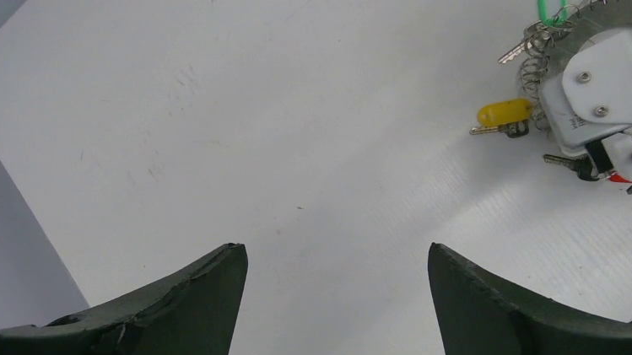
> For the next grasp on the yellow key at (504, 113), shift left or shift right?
I'd say right.
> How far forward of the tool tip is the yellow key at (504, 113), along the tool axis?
Close to 211 millimetres.
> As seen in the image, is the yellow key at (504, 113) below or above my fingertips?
The yellow key at (504, 113) appears above the fingertips in the image.
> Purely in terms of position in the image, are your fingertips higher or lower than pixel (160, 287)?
The fingertips are higher in the image.
